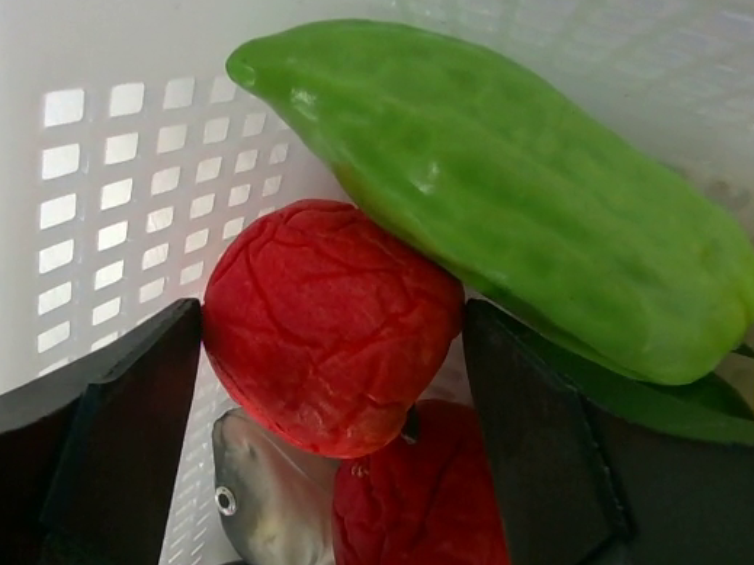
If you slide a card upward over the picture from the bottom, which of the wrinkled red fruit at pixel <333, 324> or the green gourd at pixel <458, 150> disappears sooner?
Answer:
the wrinkled red fruit
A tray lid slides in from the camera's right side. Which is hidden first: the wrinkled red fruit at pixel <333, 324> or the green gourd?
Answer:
the green gourd
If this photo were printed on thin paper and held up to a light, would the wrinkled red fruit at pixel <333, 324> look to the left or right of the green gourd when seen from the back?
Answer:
right
